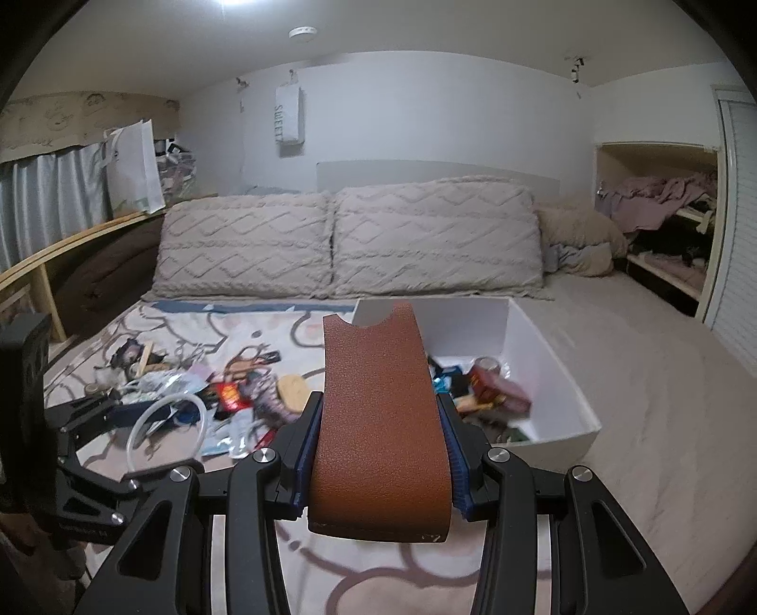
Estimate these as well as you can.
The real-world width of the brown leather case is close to 0.042 m.
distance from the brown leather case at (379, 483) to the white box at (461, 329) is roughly 0.440 m
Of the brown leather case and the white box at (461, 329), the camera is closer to the brown leather case.
